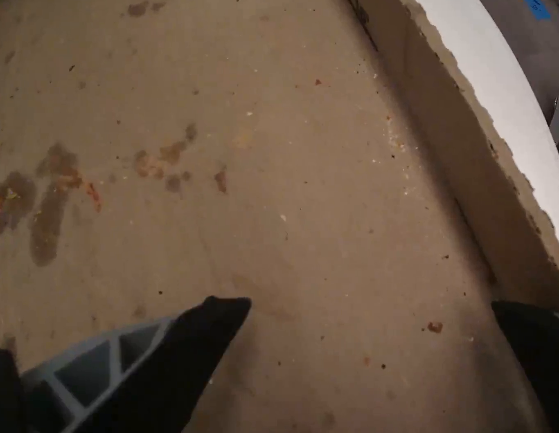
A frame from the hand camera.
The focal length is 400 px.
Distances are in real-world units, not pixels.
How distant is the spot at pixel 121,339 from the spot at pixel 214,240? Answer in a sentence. The straight-line distance between the spot at pixel 214,240 and the spot at pixel 121,339 is 90 millimeters.
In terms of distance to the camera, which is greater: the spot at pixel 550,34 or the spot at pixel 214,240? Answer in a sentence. Given the spot at pixel 550,34 and the spot at pixel 214,240, the farther one from the lens is the spot at pixel 550,34.
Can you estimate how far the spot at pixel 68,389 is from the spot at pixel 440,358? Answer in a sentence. The distance of the spot at pixel 440,358 from the spot at pixel 68,389 is about 112 millimeters.
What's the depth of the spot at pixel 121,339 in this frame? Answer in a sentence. The estimated depth of the spot at pixel 121,339 from the camera is 86 millimeters.
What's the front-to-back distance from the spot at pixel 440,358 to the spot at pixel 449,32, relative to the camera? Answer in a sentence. The difference in camera distance, the spot at pixel 449,32 minus the spot at pixel 440,358, is 45 millimeters.
